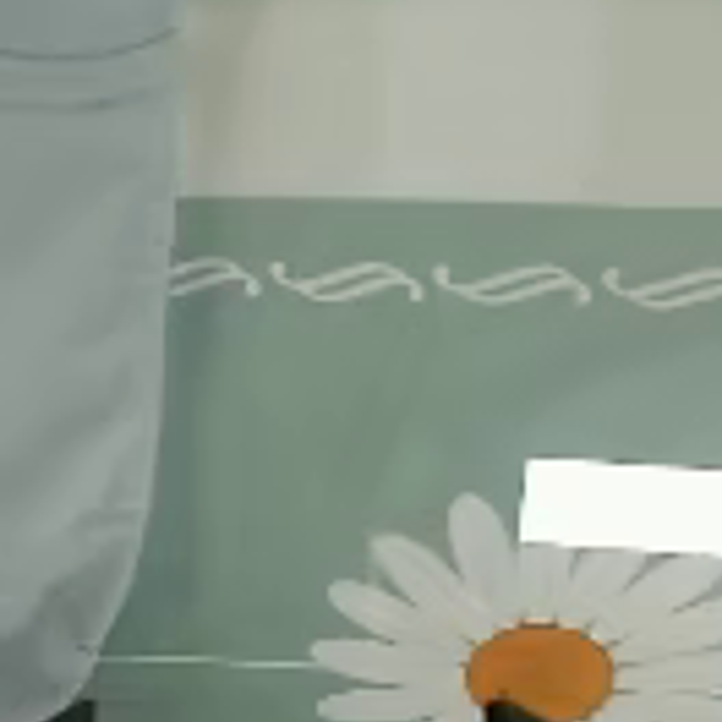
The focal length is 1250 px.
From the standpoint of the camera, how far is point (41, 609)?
0.345 m

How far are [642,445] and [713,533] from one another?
3.3 centimetres

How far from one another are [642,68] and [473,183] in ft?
0.137

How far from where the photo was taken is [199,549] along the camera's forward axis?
33.6 centimetres

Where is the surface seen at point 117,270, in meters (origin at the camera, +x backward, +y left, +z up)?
(-0.298, 0.058, 0.021)

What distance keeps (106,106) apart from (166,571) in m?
0.129

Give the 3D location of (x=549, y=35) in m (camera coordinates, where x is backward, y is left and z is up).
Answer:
(-0.270, -0.038, 0.067)

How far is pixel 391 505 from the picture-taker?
32.9 centimetres

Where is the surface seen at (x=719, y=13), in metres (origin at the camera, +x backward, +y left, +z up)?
(-0.267, -0.072, 0.069)

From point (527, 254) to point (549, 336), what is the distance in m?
0.022

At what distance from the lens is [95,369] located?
0.312 m

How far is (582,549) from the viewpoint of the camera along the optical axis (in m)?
0.332

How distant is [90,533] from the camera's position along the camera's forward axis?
334mm

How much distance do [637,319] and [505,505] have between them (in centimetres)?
6.0

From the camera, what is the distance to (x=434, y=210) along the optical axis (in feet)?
0.949

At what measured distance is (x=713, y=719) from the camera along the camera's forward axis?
35.5 cm

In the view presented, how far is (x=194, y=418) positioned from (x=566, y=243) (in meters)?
0.101

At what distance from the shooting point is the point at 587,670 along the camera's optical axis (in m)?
0.346
